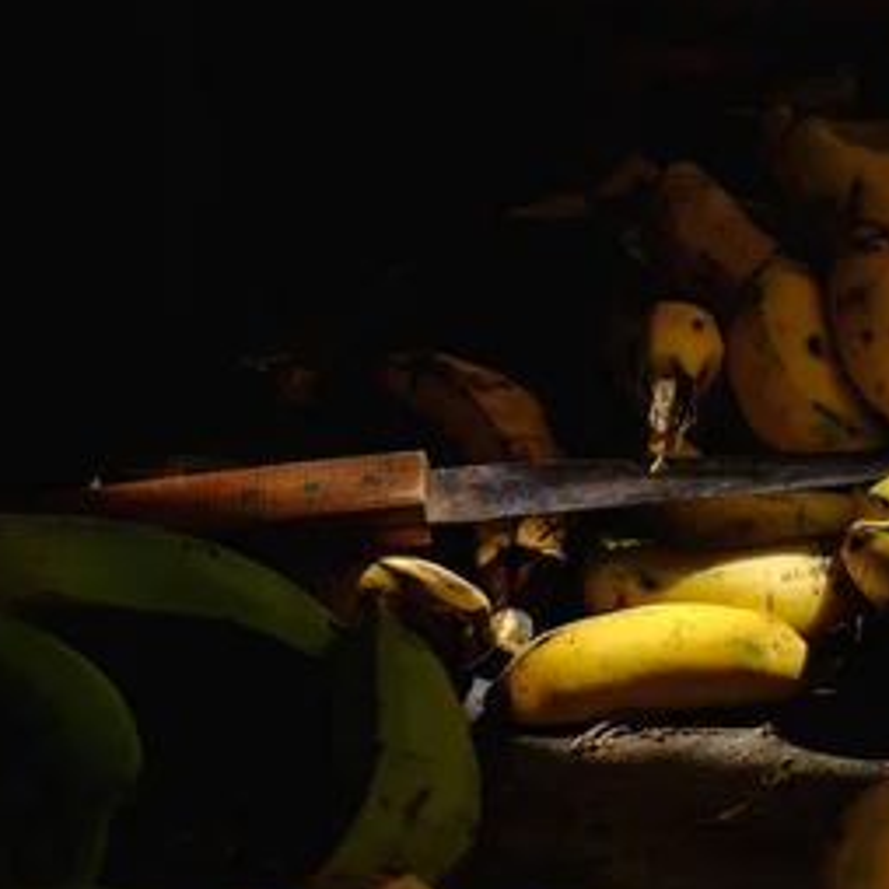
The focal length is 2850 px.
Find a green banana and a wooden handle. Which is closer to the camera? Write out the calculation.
Green banana: at (99, 575), depth ≈ 88.7 cm
Wooden handle: at (278, 502), depth ≈ 104.7 cm
Comparison: 88.7 < 104.7
Closer to the camera: green banana
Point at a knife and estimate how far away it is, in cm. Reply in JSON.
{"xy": [446, 495], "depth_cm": 107.2}
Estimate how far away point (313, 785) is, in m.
0.952
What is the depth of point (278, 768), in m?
0.959
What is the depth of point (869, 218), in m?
1.175
